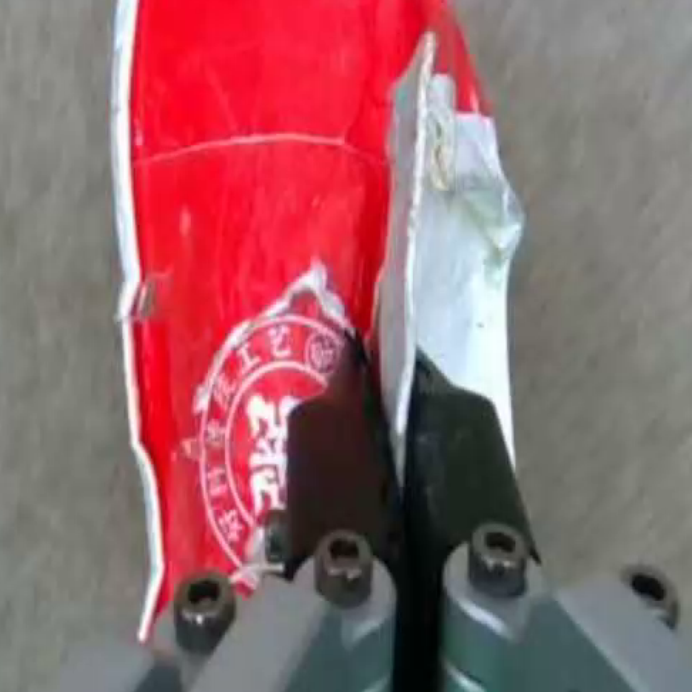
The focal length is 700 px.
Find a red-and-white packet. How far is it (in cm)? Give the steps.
Pixel: (312, 194)
Endpoints: (122, 289), (507, 274)
Size in the image = √((507 - 122)² + (289 - 274)²) = 385 px
Real size ≈ 8.8 cm
Distance from the camera = focal length · real size / size in the image = 700 · 8.8 / 385 = 16.0 cm
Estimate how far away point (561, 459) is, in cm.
17.7
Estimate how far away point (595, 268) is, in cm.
17.7
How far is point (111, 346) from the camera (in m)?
0.181
